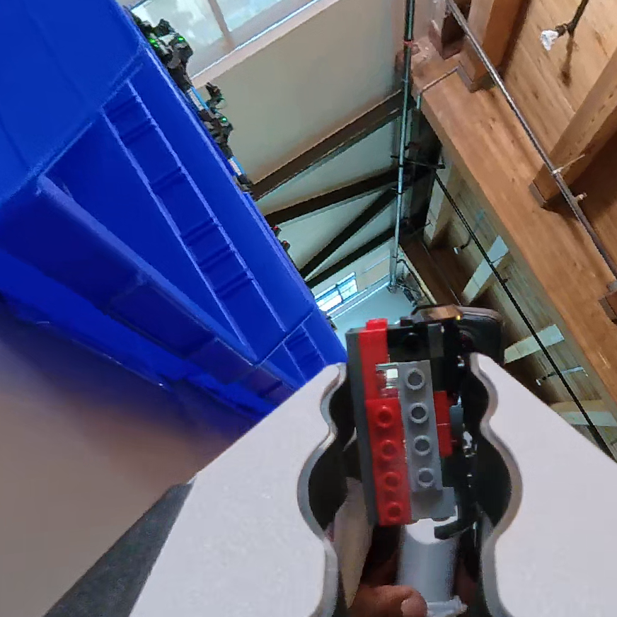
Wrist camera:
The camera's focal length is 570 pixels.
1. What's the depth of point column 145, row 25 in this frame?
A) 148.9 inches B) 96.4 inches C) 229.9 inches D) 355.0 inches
B
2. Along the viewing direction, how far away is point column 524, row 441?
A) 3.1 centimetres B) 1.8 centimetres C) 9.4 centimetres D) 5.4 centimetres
C
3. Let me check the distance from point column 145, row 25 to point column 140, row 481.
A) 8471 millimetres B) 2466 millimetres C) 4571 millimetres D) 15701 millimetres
B
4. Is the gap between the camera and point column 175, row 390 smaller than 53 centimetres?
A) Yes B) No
A
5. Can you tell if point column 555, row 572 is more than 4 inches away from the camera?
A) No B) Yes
A
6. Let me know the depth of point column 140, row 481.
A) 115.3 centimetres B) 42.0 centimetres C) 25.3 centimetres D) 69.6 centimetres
C
